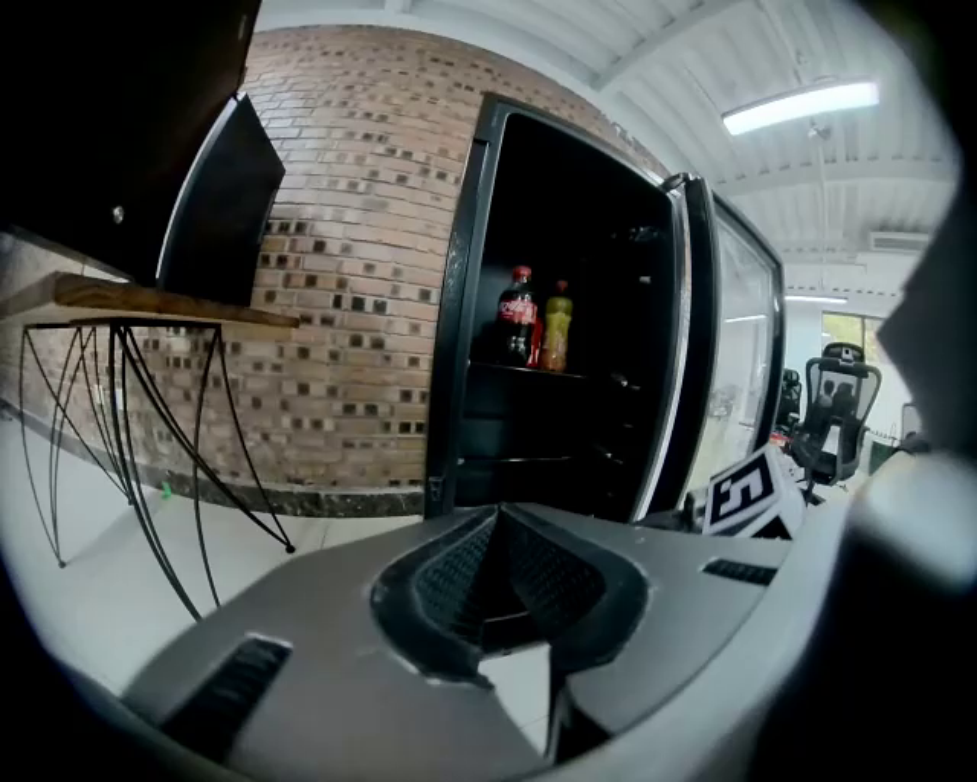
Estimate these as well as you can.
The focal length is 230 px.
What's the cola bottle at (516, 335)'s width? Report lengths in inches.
2.4
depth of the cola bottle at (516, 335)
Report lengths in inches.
13.6
